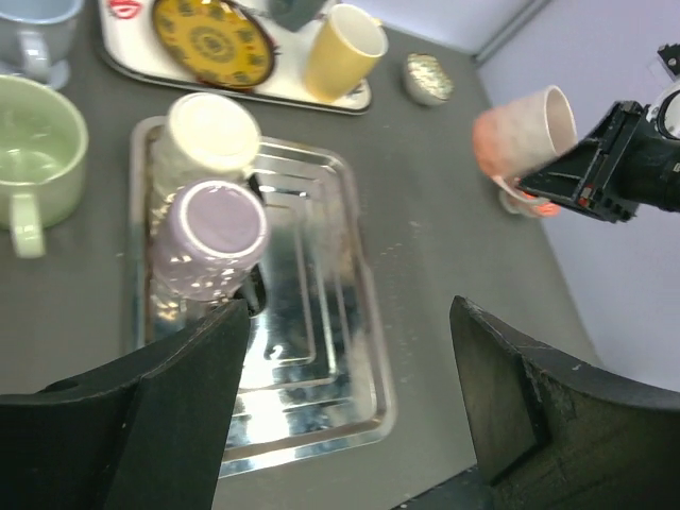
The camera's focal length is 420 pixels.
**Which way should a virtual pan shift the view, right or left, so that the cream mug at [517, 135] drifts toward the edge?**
left

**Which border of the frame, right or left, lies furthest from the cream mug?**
left

